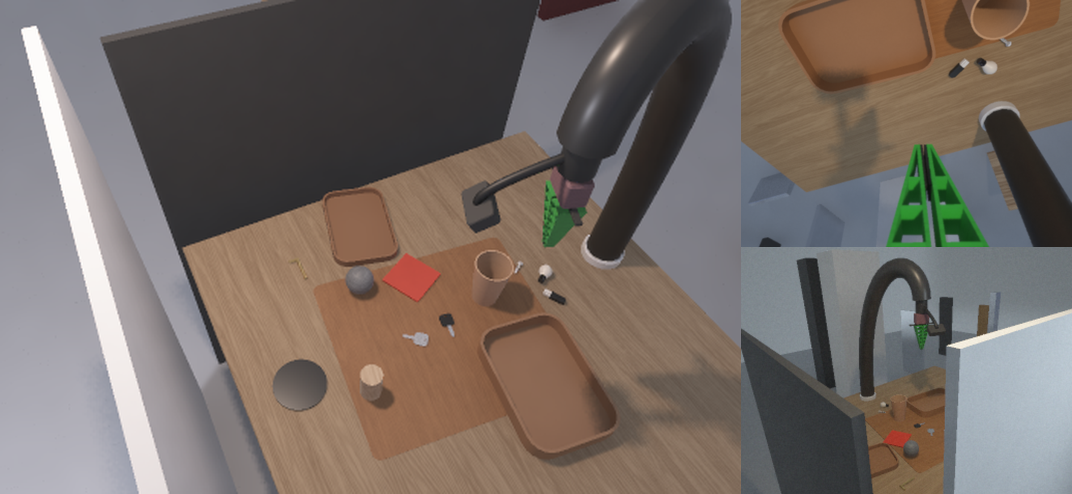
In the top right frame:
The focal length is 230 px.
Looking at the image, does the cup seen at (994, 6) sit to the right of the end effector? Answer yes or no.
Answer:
Yes
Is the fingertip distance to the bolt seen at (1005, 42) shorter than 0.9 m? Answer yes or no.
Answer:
Yes
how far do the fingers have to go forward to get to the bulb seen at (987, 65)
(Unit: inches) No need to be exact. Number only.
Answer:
12
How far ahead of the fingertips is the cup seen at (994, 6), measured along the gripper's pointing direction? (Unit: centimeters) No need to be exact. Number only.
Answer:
29
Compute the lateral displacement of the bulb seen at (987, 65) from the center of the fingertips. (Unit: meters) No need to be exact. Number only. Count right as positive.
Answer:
0.16
